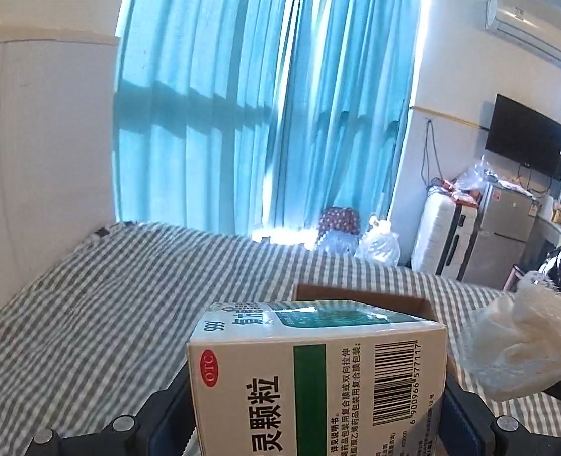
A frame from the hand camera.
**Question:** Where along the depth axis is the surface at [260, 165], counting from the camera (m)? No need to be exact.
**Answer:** Maybe 2.16 m.

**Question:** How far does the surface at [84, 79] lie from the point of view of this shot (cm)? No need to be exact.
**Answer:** 53 cm.

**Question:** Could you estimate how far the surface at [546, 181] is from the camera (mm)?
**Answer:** Maybe 1703 mm.

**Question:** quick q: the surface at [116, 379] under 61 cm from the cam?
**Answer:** yes

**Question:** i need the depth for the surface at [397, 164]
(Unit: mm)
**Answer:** 2114 mm, roughly.

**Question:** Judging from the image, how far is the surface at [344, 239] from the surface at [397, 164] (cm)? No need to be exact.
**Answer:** roughly 69 cm

